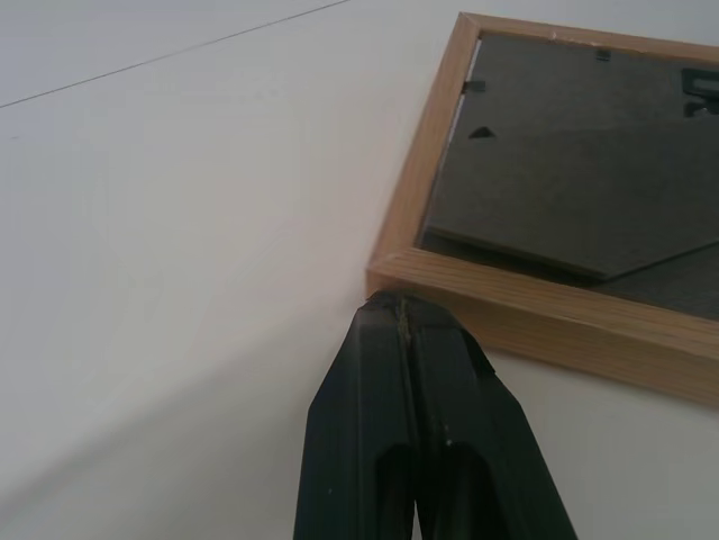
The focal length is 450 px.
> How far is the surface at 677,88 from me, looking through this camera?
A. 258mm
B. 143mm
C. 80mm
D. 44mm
B
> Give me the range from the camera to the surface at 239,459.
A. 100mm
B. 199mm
A
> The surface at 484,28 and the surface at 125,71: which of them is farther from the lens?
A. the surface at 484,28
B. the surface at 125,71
B
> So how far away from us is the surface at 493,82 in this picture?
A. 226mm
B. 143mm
B
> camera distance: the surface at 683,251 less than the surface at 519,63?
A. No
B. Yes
B
